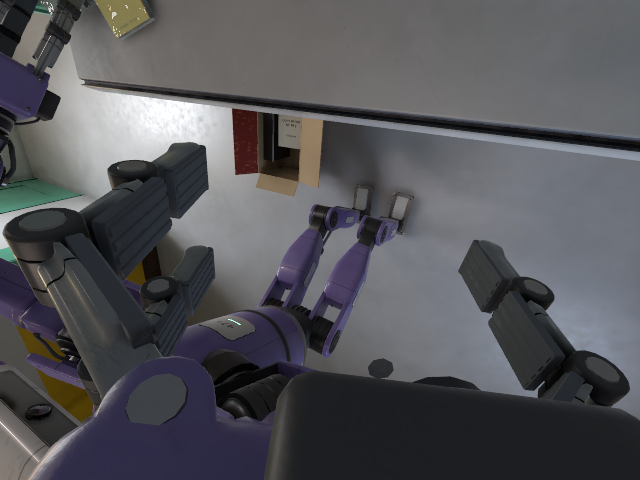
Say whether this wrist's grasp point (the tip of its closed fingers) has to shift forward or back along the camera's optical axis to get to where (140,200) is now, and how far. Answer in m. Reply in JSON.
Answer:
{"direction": "back", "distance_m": 0.064}

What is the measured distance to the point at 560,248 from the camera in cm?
127.5

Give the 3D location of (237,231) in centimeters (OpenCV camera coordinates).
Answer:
(-57.4, -5.9, 213.3)

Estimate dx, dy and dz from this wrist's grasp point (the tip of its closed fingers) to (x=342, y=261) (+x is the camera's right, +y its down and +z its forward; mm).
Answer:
(64, 73, 861)

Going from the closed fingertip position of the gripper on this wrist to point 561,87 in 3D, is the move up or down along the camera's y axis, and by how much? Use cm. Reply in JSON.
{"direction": "up", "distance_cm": 11.6}

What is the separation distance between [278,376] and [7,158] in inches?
161.18

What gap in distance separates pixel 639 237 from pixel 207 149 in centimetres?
217.3

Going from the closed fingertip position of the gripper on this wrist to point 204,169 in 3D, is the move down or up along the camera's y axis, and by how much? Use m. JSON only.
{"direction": "up", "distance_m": 0.029}

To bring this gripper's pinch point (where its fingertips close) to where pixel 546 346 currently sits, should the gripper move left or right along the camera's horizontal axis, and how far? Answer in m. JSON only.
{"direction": "right", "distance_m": 0.064}

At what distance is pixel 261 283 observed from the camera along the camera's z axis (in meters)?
2.215

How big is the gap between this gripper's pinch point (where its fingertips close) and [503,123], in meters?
0.206

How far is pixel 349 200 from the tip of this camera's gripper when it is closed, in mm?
1513

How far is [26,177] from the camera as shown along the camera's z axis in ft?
10.519

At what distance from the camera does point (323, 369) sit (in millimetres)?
2247

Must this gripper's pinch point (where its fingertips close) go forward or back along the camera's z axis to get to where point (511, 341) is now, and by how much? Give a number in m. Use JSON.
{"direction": "back", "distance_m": 0.039}

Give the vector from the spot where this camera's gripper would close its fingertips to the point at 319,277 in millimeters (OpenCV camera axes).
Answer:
(-13, 239, 1787)

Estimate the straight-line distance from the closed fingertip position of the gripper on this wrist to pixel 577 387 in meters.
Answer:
0.102

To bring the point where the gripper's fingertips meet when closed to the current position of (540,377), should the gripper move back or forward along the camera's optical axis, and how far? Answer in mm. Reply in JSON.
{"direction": "back", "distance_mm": 52}

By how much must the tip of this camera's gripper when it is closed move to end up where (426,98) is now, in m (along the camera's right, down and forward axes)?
(0.087, -0.128, 0.127)

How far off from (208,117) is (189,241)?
3.286 feet
